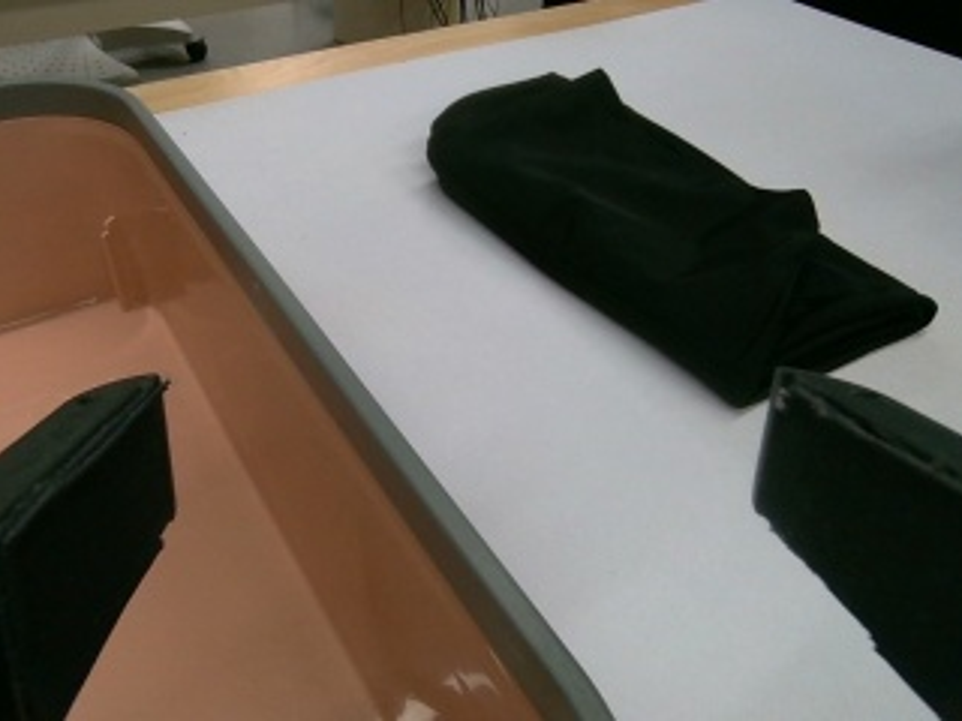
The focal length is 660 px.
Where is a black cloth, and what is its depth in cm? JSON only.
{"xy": [692, 250], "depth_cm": 27.0}
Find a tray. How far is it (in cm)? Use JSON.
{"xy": [329, 605], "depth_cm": 17.9}
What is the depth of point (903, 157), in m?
0.386
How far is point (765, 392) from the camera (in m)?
0.243
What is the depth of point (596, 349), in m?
0.261
